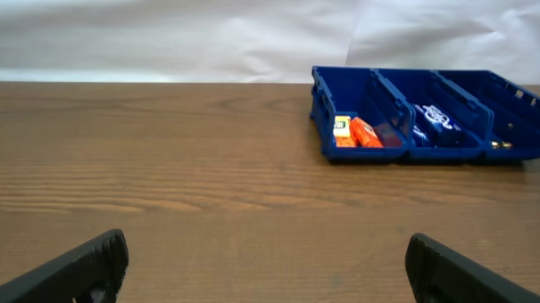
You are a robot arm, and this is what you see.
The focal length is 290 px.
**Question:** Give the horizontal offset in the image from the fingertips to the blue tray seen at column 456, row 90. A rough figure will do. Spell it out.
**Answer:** right by twenty-five centimetres

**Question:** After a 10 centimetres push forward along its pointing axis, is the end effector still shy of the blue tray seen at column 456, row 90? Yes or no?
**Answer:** yes

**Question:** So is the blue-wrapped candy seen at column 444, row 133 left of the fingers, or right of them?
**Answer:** right

